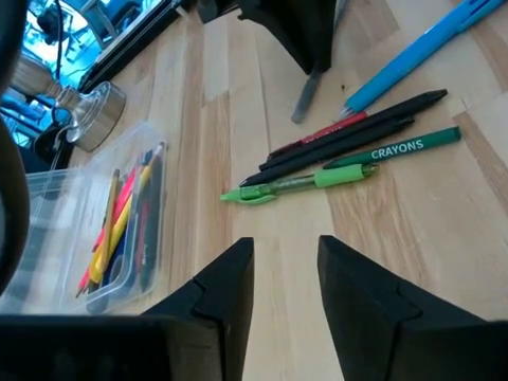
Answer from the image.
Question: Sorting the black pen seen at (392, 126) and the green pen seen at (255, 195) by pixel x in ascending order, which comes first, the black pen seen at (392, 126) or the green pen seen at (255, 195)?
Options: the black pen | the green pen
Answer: the green pen

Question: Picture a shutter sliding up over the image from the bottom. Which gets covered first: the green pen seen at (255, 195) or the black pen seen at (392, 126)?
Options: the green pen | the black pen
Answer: the green pen

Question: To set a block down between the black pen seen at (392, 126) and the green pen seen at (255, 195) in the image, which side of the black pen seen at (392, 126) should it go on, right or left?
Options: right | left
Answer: left

